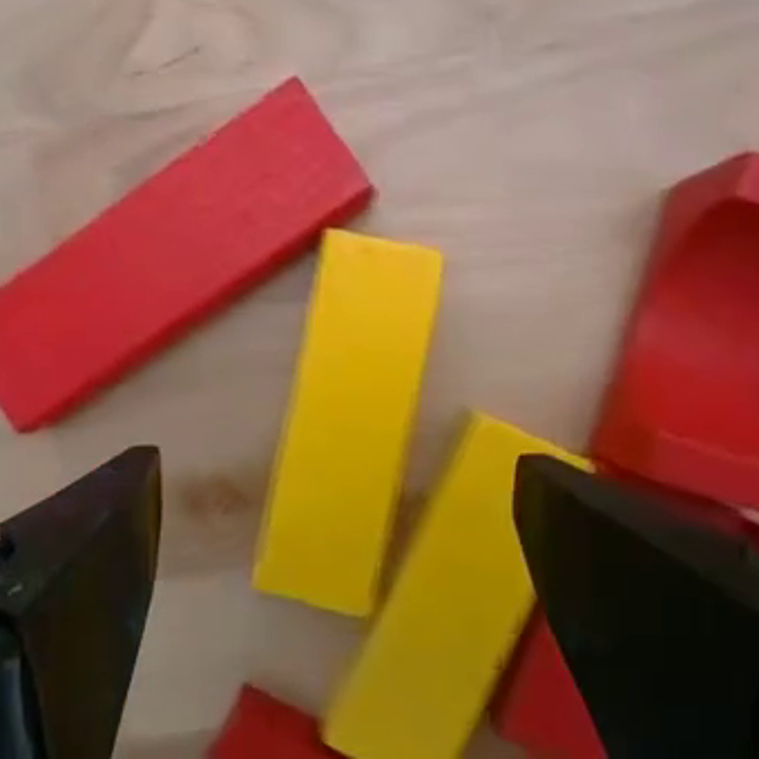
gripper pushed 9 centimeters where it points... still short of the yellow block located at (351, 416)?
(1) Yes
(2) No
(2) No
